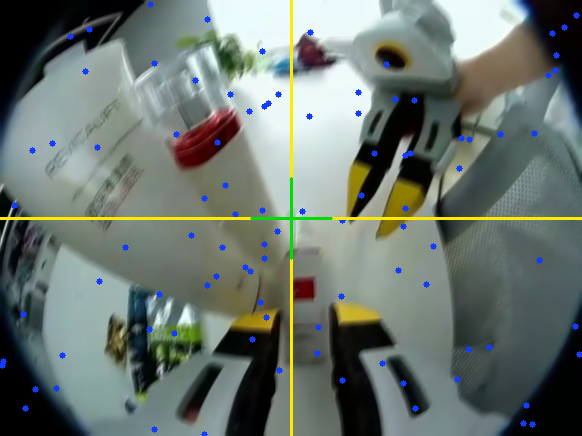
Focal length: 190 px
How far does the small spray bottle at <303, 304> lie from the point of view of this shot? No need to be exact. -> 113 mm
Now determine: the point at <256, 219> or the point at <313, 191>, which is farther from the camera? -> the point at <313, 191>
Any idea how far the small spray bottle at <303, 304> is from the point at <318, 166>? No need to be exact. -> 181 mm
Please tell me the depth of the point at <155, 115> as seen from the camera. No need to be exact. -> 50 mm
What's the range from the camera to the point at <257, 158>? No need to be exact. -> 282 mm
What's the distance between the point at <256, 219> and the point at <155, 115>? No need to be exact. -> 80 mm
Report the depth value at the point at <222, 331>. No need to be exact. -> 138 mm
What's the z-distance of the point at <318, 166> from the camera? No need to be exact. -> 245 mm
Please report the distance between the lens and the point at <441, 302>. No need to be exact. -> 118 mm
